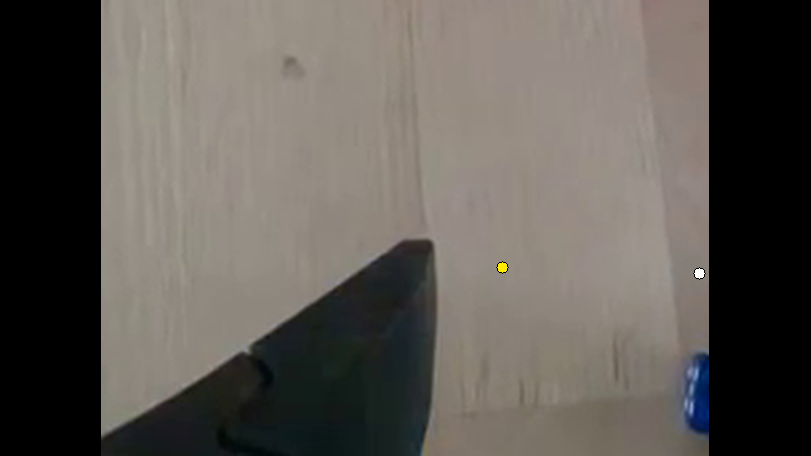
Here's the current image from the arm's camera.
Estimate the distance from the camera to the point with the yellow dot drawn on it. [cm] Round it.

Around 17cm.

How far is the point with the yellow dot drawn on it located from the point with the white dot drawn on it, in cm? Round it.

About 4cm.

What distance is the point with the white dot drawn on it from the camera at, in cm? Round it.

Maybe 16cm.

